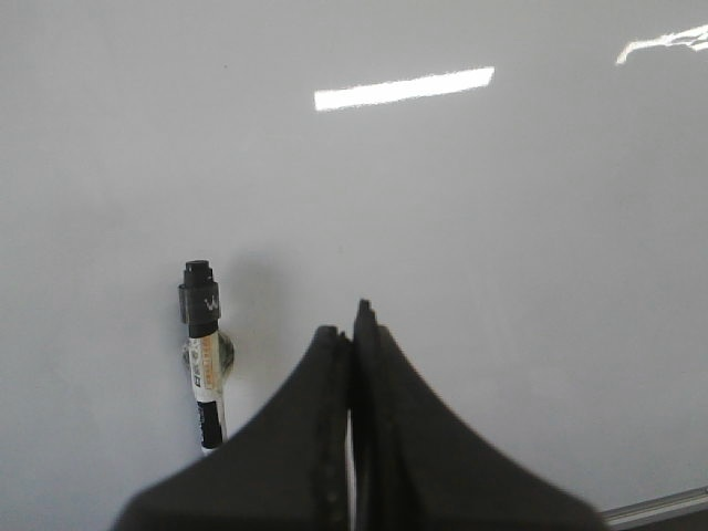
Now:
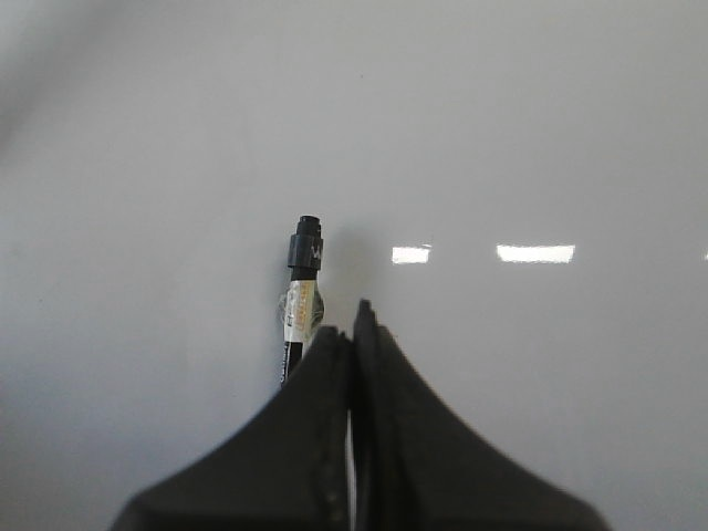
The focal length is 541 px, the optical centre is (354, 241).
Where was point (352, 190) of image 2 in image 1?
[243, 213]
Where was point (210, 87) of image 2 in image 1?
[33, 108]
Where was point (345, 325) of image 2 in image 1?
[261, 360]
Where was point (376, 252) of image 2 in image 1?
[283, 278]
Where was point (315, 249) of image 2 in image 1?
[210, 300]
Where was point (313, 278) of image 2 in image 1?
[214, 330]
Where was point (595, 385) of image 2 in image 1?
[520, 373]
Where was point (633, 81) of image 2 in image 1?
[552, 35]
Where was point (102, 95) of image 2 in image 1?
out of view
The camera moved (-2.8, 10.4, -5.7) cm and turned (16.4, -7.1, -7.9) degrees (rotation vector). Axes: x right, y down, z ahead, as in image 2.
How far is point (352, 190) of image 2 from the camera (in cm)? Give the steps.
Match in image 1: (243, 213)
Lens distortion: small
Corrected for the turn = (243, 213) rotated by (-16.4, 7.1, 7.9) degrees = (304, 358)
Disparity in y = 358 - 190 = 168 px
Pixels from centre = 358 - 241 = 117 px
Depth = (focal length * move down - pixels from centre * move ahead) / disparity = (541 * 10.4 - 117 * (-5.7)) / 168 = (5626.4 - (-666.9)) / 168 = 6293.3 / 168 = 37.5 cm
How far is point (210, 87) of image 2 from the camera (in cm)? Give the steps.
Match in image 1: (33, 108)
Lens distortion: small
Corrected for the turn = (33, 108) rotated by (-16.4, 7.1, 7.9) degrees = (136, 234)
Disparity in y = 234 - 87 = 147 px
Pixels from centre = 234 - 241 = -7 px
Depth = (focal length * move down - pixels from centre * move ahead) / disparity = (541 * 10.4 - (-7) * (-5.7)) / 147 = (5626.4 - 39.9) / 147 = 5586.5 / 147 = 38.0 cm
